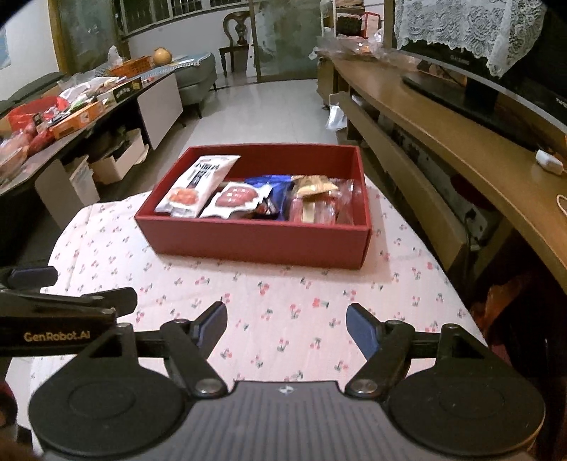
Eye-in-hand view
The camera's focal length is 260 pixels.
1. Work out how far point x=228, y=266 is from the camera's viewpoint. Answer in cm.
That's 32.1 centimeters.
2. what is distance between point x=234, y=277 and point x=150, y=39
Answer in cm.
roughly 411.6 centimeters
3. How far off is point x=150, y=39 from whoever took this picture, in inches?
Roughly 98.1 inches.
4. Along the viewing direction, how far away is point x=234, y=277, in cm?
Approximately 31.1 centimeters.
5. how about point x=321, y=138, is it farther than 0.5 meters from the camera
yes
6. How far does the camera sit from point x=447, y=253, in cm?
Roughly 30.2 centimeters.
